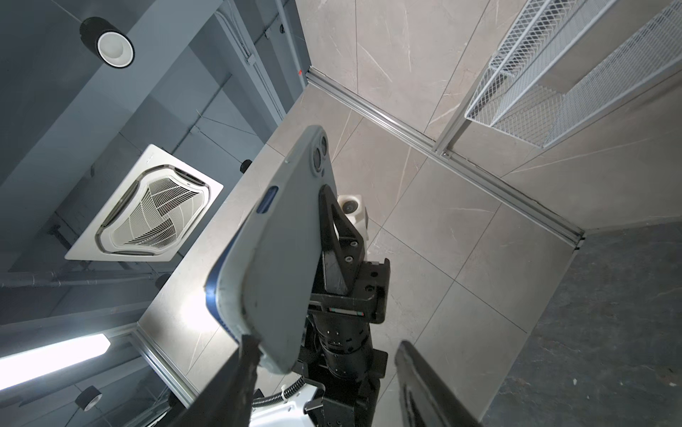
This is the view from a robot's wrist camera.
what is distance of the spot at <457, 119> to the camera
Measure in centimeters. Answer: It's roughly 58.0 centimeters from the lens.
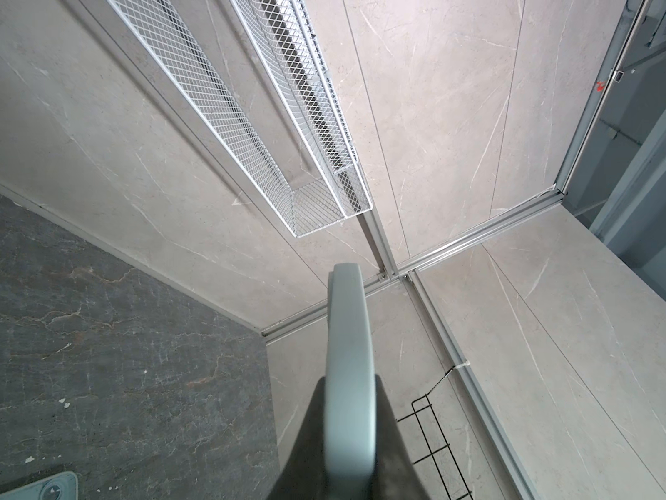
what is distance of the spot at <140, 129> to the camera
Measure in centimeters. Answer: It's roughly 38.3 centimeters from the lens.
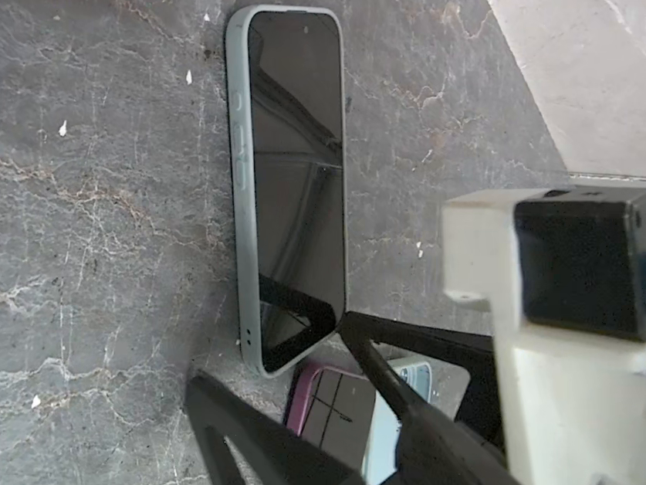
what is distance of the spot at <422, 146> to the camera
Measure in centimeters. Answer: It's roughly 37.7 centimeters from the lens.
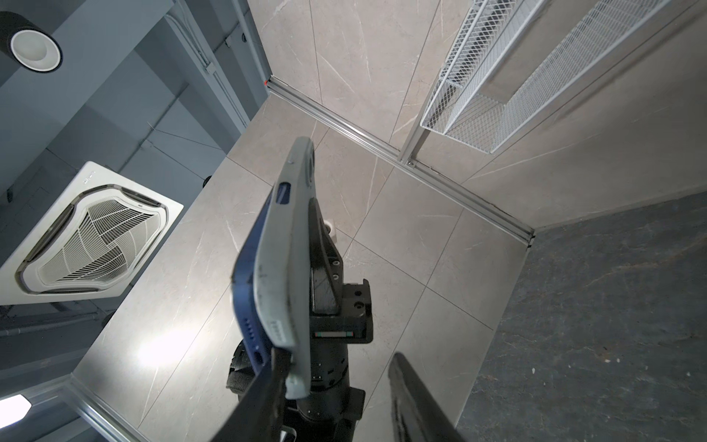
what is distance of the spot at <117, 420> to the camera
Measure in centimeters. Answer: It's roughly 66.2 centimeters from the lens.
